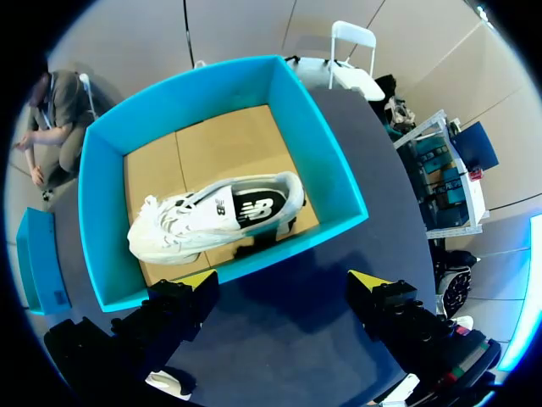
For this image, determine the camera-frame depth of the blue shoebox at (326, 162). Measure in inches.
9.2 in.

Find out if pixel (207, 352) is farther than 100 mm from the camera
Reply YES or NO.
YES.

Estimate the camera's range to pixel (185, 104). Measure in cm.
24.9 cm.

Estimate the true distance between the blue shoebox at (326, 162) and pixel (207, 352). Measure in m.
0.403 m.

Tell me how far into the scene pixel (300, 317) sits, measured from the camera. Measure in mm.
292 mm.

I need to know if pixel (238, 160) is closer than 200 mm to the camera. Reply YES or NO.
NO.

